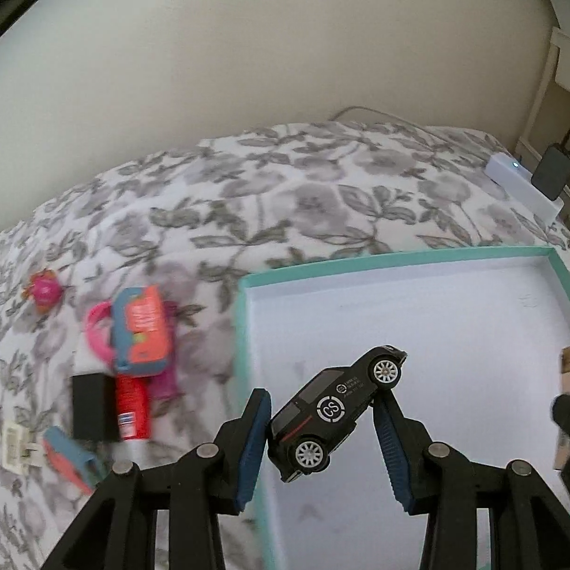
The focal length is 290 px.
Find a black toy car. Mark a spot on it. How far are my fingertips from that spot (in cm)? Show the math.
Where the fingertips would meet: at (318, 397), depth ≈ 13.1 cm
Black toy car: at (321, 414), depth ≈ 10.6 cm
Ahead = object depth - fingertip depth = 10.6 - 13.1 = -2.5 cm
Right of the fingertips ≈ 0.1 cm
Down from the fingertips ≈ 0.0 cm
Distance = sqrt(ahead^2 + right^2 + down^2) = sqrt((-2.5)^2 + 0.1^2 + 0.0^2) = 2.5 cm
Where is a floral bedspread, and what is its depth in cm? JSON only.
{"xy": [227, 208], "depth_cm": 26.8}
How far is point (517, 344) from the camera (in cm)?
19.7
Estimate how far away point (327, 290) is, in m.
0.220
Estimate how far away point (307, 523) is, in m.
0.148
